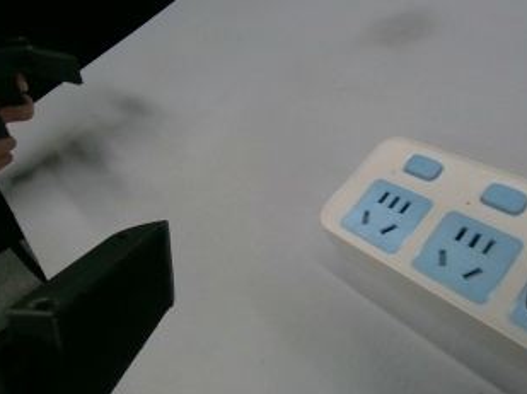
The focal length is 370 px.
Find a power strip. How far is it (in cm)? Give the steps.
Position in the image: (434, 219)
Edges: (457, 357), (519, 178)
Size in the image = √((519 - 457)² + (357 - 178)²) = 189 px
True size ≈ 8.5 cm
Depth = focal length × true size / size in the image = 370 × 8.5 / 189 = 16.6 cm
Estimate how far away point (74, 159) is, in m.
0.38
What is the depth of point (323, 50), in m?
0.34
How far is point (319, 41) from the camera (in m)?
0.35
